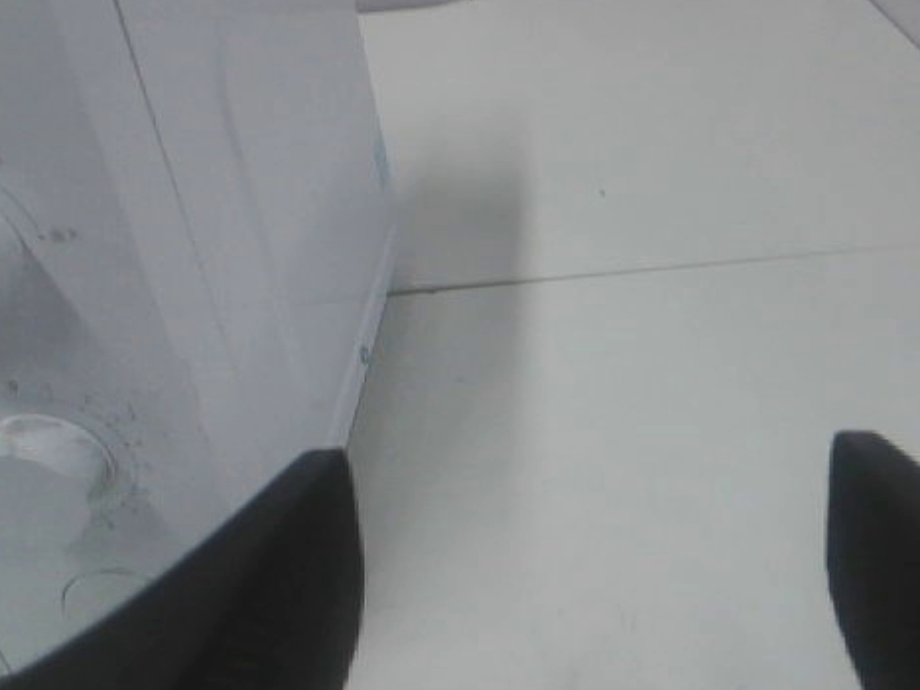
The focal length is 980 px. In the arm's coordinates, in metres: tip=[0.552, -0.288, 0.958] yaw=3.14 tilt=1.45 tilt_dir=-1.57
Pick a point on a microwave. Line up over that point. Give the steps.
Microwave: at (160, 111)
Going straight down, the gripper lands: below the image
Error right in the image ~ -0.110 m
Error up in the image ~ 0.169 m
Image right, in the arm's axes = (cos(yaw), sin(yaw)) = (cos(3.14), sin(3.14)) = (-1.000, 0.002)
Image up, in the arm's axes = (-sin(yaw), cos(yaw)) = (-0.002, -1.000)
Move = error right * image right + error up * image up = -0.110 * (-1.000, 0.002) + 0.169 * (-0.002, -1.000) = (0.110, -0.169) m
Target = tip + move = (0.552, -0.288) + (0.110, -0.169) = (0.662, -0.457) m
Distance to move = sqrt(0.110**2 + (-0.169)**2) = 0.202 m
Lined up before the move (within 0.02 m)? 0.202 >= 0.02, so no
